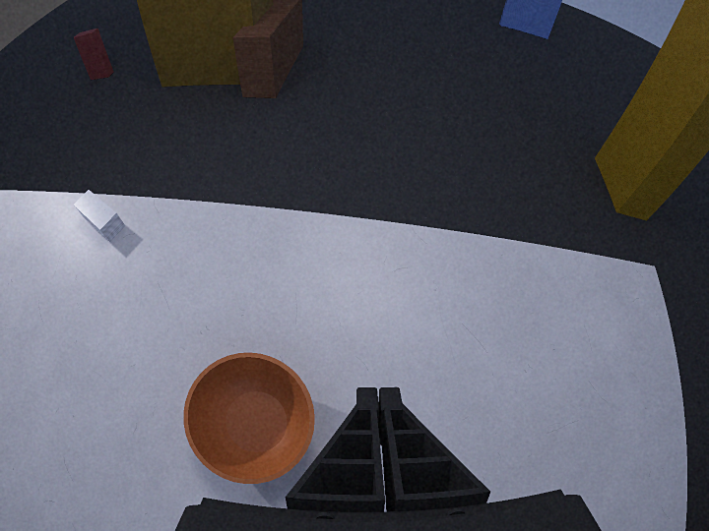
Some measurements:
(1) For this photo, is the block at <99, 215> or the bowl at <248, 418> closer to the camera?
a. the block
b. the bowl
Solution: b
(2) How far does the bowl at <248, 418> sit from pixel <526, 465>?
a. 19.9 centimeters
b. 11.1 centimeters
c. 6.2 centimeters
d. 3.5 centimeters
Solution: a
(3) distance camera pixel <666, 114>
a. 87.1 centimeters
b. 19.4 centimeters
c. 41.1 centimeters
d. 9.2 centimeters
Solution: a
(4) How far away does pixel <204, 206> sit from the point where this was shot?
a. 31.2 centimeters
b. 51.8 centimeters
Solution: a
